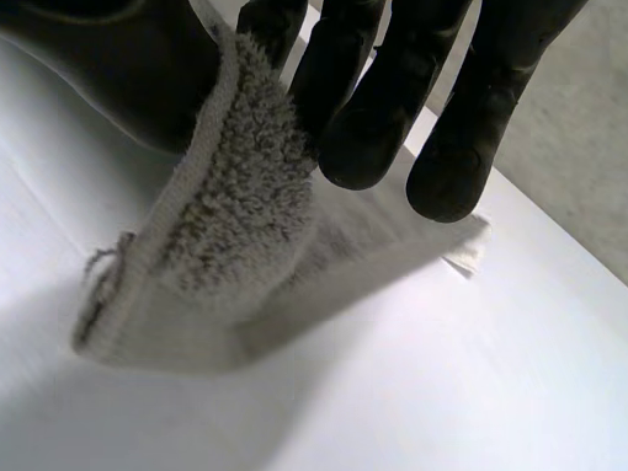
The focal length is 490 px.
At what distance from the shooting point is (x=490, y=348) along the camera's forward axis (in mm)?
380

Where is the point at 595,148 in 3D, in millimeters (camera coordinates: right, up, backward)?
(320, 100, -561)

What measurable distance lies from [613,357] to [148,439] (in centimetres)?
42.7

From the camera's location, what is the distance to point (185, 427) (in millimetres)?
241

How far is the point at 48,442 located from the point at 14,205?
0.434 ft

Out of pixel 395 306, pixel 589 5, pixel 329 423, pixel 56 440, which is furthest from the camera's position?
pixel 589 5

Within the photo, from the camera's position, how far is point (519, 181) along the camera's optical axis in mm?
608

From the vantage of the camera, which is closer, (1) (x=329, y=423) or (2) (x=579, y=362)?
(1) (x=329, y=423)

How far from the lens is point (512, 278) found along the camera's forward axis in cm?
46.1

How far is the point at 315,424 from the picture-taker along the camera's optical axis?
27.0 centimetres

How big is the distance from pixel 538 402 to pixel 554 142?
33.5 cm

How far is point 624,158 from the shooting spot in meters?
0.549

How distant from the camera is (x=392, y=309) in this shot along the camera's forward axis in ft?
1.166

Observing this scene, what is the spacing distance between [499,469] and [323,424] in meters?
0.127

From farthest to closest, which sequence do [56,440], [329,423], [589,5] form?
[589,5] > [329,423] > [56,440]

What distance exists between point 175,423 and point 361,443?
0.104 metres

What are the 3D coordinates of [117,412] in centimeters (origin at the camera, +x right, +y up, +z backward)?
(-9.5, -8.5, -23.1)

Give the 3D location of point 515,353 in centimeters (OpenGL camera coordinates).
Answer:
(15.8, -9.3, -39.2)

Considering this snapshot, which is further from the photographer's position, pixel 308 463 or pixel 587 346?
pixel 587 346

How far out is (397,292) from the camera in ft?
1.211

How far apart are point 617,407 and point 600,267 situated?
0.662 ft

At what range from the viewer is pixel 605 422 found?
397 millimetres

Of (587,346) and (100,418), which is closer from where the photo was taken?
(100,418)
